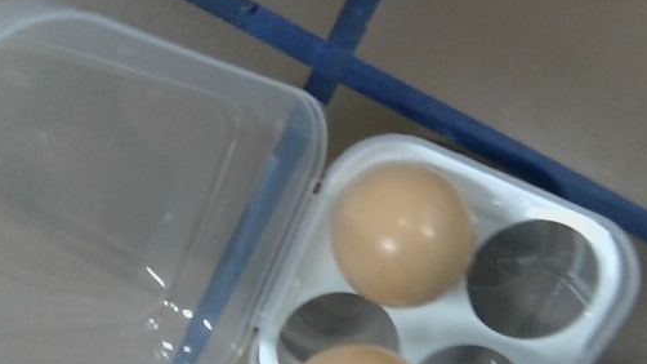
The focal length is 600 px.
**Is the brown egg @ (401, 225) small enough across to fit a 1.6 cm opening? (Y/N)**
N

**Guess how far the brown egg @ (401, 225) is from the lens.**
16.0 cm

